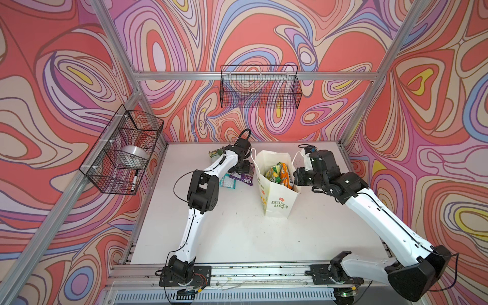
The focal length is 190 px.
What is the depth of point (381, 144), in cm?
91.8
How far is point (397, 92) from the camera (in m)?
0.829
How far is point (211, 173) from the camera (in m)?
0.641
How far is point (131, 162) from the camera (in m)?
0.740
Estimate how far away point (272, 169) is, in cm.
87.1
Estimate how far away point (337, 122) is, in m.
1.181
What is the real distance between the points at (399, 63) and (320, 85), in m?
0.334
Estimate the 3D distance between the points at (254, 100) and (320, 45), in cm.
40.1
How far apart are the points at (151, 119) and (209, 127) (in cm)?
39.0
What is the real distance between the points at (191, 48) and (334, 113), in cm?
86.2
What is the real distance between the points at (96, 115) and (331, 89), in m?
1.102
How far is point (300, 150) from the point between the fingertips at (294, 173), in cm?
10.8
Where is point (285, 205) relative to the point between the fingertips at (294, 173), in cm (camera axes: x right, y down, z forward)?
-3.1, 14.1, 3.8
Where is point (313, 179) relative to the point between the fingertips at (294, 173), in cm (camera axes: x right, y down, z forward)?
2.3, 1.0, -15.6
